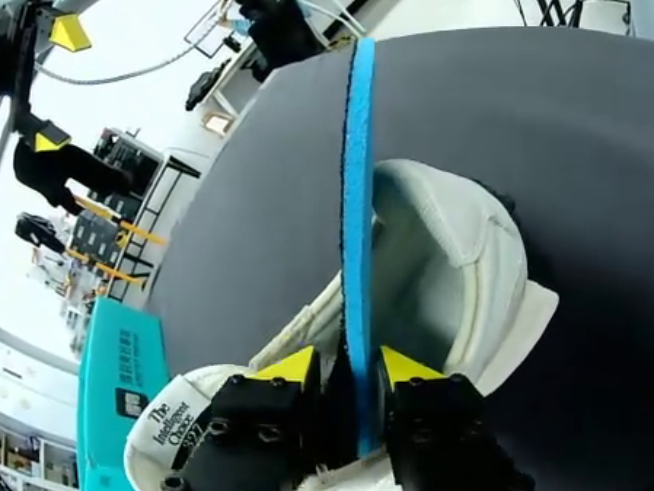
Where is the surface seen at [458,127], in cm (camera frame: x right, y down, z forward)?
(11.4, -10.4, 23.9)

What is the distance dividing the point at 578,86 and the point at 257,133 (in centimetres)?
57.5

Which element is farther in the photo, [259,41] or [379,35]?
[379,35]

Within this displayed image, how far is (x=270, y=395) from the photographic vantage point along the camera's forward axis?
81mm

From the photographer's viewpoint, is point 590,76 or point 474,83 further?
point 474,83

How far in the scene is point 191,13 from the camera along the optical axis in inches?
82.32

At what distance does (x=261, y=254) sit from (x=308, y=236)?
8.5cm

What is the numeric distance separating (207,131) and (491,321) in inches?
122.73

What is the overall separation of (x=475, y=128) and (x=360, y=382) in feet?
0.730

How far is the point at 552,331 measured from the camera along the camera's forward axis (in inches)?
5.26

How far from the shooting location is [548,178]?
165mm

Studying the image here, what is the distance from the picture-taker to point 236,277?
40.7cm

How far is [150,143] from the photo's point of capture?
246.3cm

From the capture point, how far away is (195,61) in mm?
2342

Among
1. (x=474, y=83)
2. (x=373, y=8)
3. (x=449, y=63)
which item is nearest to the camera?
(x=474, y=83)

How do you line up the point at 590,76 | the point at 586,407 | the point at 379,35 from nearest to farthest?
the point at 586,407 → the point at 590,76 → the point at 379,35

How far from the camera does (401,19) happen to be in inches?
81.33

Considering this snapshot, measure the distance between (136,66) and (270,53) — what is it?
1.412 meters

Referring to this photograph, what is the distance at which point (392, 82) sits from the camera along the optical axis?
1.111 ft

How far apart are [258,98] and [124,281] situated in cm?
310.8

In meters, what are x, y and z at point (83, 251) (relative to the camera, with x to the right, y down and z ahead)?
(-2.181, 0.081, 2.117)

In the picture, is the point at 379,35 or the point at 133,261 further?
the point at 133,261

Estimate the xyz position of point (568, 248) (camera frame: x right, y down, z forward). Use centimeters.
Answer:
(14.3, 0.4, 14.2)
